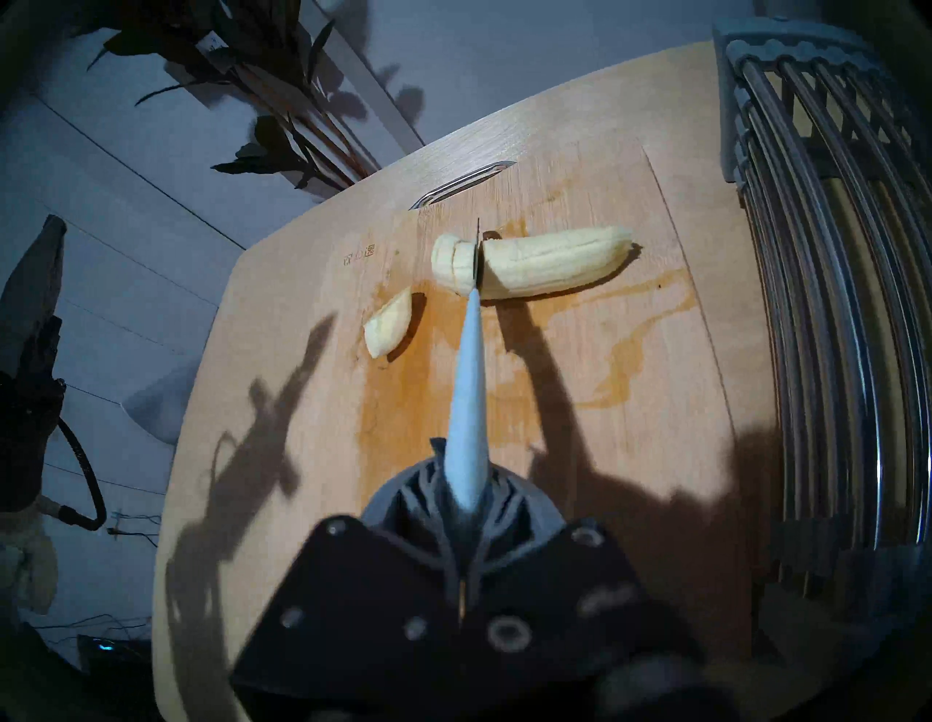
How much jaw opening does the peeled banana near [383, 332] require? around 22 millimeters
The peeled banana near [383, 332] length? around 36 millimeters
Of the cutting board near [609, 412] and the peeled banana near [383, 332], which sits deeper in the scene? the peeled banana
